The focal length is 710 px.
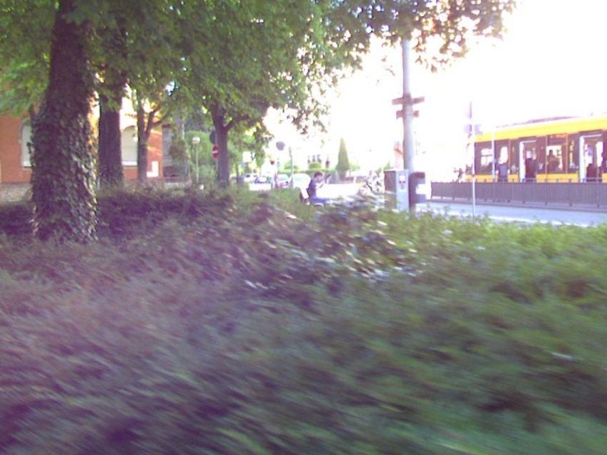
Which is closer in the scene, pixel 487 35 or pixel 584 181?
pixel 487 35

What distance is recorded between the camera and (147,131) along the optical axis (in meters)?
40.1

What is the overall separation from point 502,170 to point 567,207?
435 centimetres

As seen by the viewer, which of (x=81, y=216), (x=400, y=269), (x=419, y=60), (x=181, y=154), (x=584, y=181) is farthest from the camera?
(x=181, y=154)

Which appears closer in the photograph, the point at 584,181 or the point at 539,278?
the point at 539,278

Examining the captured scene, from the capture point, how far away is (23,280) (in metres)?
6.13

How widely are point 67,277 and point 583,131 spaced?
25.0m

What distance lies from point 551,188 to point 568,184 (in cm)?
299

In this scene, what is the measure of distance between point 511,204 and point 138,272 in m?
24.9

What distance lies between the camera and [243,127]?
3009cm

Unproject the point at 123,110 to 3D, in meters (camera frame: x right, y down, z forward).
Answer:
(-2.26, -1.44, 8.80)

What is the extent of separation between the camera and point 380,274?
526 centimetres

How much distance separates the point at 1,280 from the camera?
5722 mm

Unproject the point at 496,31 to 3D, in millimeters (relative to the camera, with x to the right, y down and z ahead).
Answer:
(2877, -2847, 10479)

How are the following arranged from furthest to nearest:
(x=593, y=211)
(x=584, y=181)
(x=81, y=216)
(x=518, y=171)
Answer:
(x=518, y=171)
(x=584, y=181)
(x=593, y=211)
(x=81, y=216)

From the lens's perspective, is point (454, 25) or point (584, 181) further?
point (584, 181)

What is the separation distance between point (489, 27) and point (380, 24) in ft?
5.38

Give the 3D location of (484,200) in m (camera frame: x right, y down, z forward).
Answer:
(7.63, -1.12, 29.97)

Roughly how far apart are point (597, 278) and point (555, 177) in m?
26.3

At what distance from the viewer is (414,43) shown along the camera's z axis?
1270cm

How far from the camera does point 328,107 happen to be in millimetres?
29586

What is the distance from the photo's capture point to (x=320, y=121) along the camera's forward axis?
29.3 meters

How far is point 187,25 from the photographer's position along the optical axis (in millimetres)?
8390
